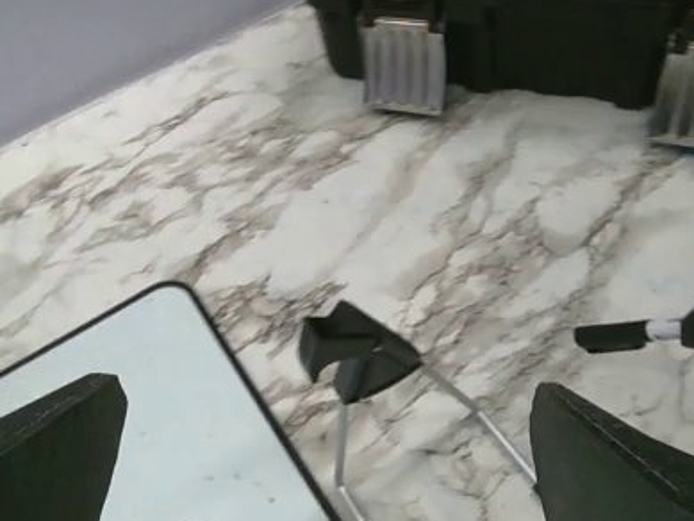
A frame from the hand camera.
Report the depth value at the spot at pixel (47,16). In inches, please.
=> It's 24.1 in away.
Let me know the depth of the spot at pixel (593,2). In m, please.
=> Roughly 0.467 m.
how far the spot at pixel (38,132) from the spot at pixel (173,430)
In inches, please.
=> Close to 14.2 in.
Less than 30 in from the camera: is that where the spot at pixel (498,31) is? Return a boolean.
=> True
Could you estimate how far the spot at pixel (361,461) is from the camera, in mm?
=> Close to 401 mm.
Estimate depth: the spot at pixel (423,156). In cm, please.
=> 55.1 cm.
